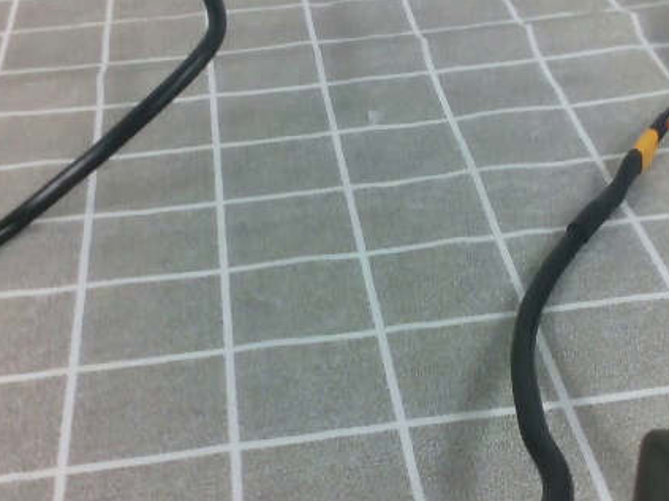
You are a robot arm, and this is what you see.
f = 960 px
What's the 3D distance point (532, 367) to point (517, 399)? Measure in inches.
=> about 0.5 inches
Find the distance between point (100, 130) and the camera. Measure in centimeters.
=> about 40.4 centimeters
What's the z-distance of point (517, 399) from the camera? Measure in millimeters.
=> about 267 millimeters
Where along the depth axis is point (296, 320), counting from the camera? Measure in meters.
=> about 0.311 meters
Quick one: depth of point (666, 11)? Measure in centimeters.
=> about 43.5 centimeters
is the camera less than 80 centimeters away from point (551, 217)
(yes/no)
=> yes
